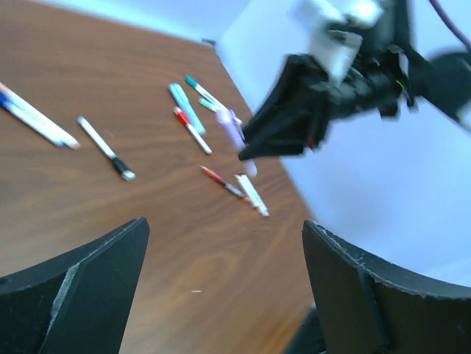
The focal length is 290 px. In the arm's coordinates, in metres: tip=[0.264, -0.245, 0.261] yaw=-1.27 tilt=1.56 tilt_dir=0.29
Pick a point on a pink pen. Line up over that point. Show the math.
Pink pen: pixel (226, 118)
Spot straight below the gripper: (71, 324)
Error right in the image ≈ 0.038 m
Error up in the image ≈ 0.174 m
Image right, in the arm's axes = (cos(yaw), sin(yaw)) = (cos(-1.27), sin(-1.27)) = (0.296, -0.955)
Image up, in the arm's axes = (-sin(yaw), cos(yaw)) = (0.955, 0.296)
Move = error right * image right + error up * image up = 0.038 * (0.296, -0.955) + 0.174 * (0.955, 0.296) = (0.177, 0.015) m
Target = tip + move = (0.264, -0.245) + (0.177, 0.015) = (0.441, -0.230) m
Length of the move = sqrt(0.177^2 + 0.015^2) = 0.178 m
Lined up before the move (within 0.02 m)? 0.178 >= 0.02, so no
